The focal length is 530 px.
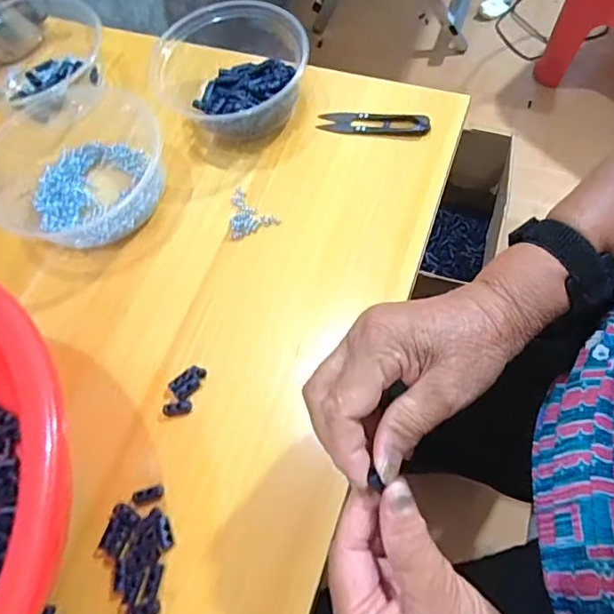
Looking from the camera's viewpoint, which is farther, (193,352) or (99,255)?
(99,255)

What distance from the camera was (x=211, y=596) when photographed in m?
0.37

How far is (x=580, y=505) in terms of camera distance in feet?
0.89

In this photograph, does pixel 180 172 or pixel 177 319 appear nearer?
pixel 177 319

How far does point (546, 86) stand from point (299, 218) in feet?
2.87

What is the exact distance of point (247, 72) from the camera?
495 millimetres

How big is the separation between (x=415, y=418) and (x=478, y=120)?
941 mm

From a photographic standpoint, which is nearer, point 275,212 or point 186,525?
point 186,525

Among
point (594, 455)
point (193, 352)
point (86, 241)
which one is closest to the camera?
point (594, 455)

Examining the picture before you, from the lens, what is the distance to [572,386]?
0.30 m

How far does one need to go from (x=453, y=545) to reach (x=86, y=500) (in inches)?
22.36

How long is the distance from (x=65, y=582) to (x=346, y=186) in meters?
0.34

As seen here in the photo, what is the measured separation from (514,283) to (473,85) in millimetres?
951

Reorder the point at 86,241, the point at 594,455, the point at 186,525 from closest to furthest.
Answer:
the point at 594,455 < the point at 186,525 < the point at 86,241

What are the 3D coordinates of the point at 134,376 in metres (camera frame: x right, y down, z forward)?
(-0.122, 0.048, 0.436)

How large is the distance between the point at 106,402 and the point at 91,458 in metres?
0.04

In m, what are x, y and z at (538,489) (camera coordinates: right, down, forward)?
(0.154, 0.118, 0.339)

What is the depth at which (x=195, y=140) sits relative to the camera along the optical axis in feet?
1.65

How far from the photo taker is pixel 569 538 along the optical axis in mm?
282

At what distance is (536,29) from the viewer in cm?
109.2

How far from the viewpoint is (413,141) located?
456 mm

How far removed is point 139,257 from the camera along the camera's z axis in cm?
47.6

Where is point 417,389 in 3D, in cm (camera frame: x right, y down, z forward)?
(5.9, 4.1, 27.3)
